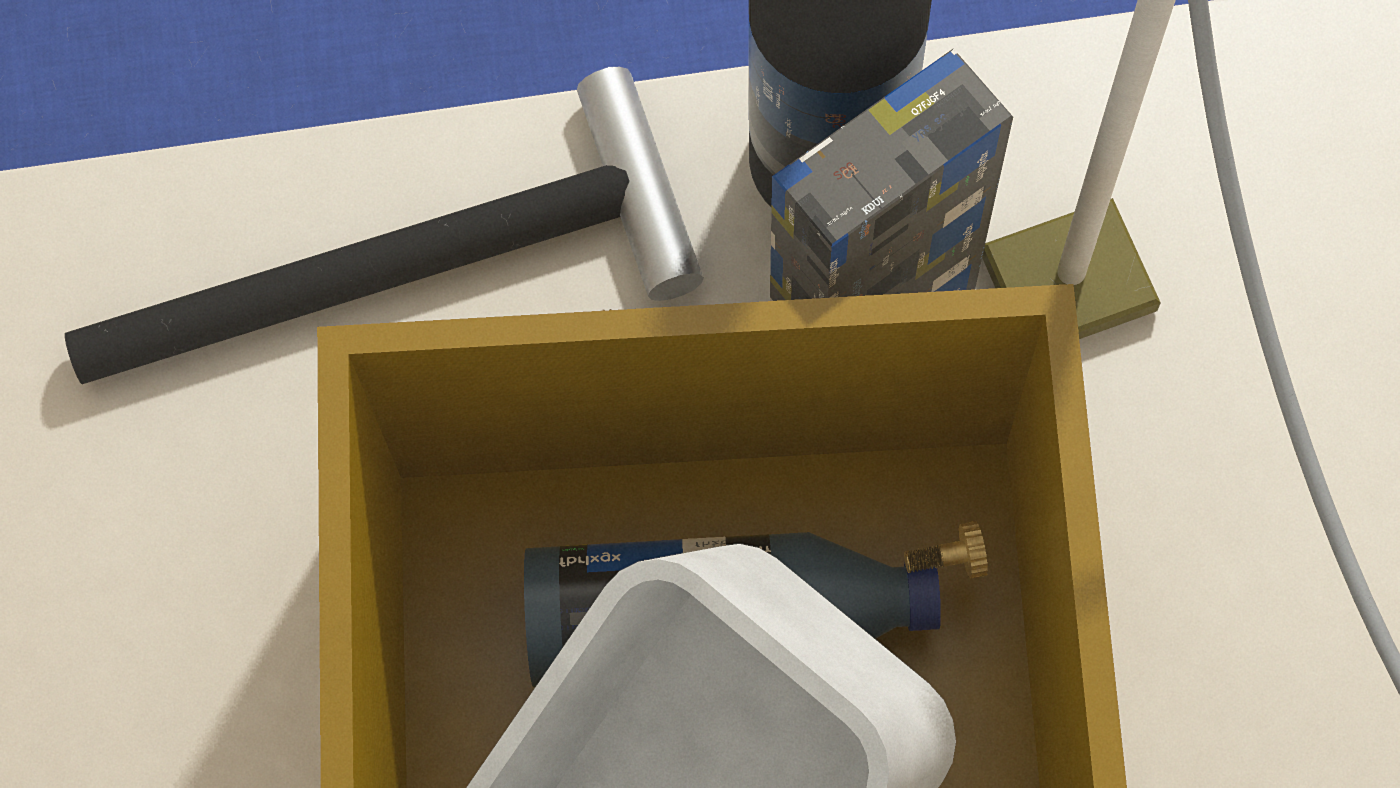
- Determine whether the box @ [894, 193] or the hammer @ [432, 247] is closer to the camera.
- Pretty sure it's the box.
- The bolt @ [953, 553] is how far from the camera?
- Depth: 113.6cm.
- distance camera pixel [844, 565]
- That's 113.5cm.
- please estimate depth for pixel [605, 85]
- Pixel [605, 85] sits about 124.1cm away.
